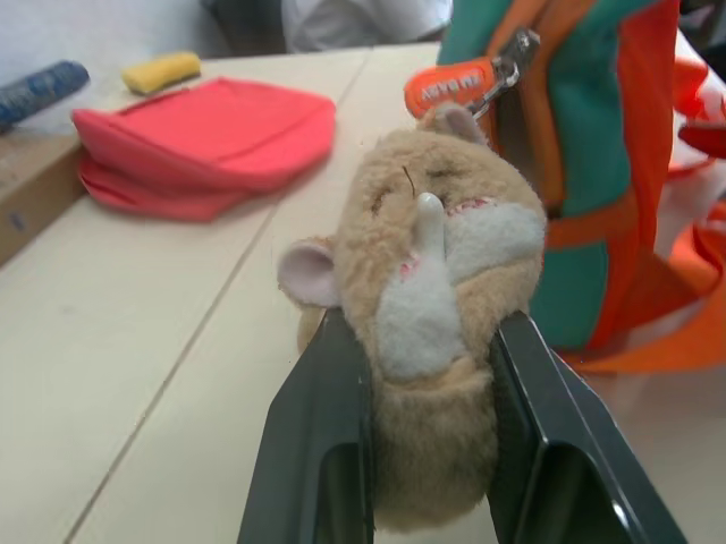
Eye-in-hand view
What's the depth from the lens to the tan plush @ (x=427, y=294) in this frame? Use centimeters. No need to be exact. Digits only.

7

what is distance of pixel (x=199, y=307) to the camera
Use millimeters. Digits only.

311

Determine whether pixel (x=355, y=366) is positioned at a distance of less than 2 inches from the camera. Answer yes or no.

No

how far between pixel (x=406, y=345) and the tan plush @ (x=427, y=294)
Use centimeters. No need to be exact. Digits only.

1

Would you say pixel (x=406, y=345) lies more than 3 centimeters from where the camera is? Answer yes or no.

Yes

